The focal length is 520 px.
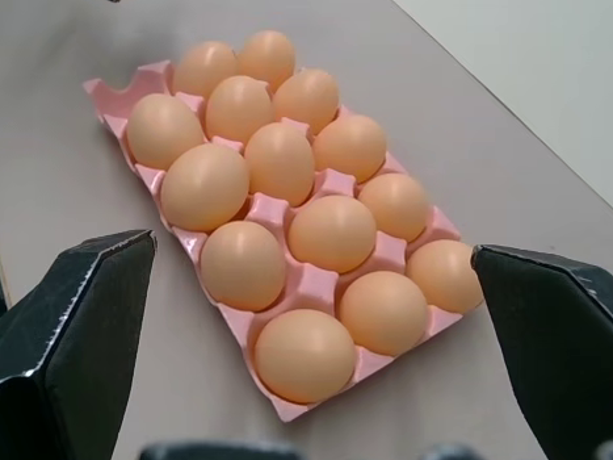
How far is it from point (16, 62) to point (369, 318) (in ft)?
0.97

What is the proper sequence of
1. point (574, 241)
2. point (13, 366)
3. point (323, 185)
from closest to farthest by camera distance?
point (13, 366) → point (323, 185) → point (574, 241)

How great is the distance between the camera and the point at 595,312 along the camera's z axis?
0.07m

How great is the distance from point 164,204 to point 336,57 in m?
0.23

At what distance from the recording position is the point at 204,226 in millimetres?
246

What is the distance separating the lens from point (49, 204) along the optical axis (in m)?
0.28

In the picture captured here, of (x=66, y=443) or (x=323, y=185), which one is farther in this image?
(x=323, y=185)

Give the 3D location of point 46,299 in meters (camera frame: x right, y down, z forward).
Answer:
(-0.034, 0.009, 0.066)

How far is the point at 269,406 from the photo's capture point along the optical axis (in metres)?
0.24

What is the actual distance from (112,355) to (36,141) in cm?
27.8

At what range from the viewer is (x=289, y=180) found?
0.893ft

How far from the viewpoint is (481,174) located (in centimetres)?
36.6

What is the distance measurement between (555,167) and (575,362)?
0.35 meters

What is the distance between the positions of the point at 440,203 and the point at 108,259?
29.0 cm

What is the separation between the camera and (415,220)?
27.7 centimetres

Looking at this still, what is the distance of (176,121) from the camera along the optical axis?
0.27 m

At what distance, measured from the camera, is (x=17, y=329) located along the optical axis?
0.06 m

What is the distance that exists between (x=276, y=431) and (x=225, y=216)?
0.334ft

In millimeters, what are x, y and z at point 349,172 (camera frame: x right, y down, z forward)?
(24, -32, 294)

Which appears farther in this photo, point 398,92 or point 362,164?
point 398,92

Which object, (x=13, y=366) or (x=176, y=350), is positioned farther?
(x=176, y=350)

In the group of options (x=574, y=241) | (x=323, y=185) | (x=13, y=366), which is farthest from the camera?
(x=574, y=241)

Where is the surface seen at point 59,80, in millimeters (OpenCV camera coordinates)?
(-168, -101, 340)
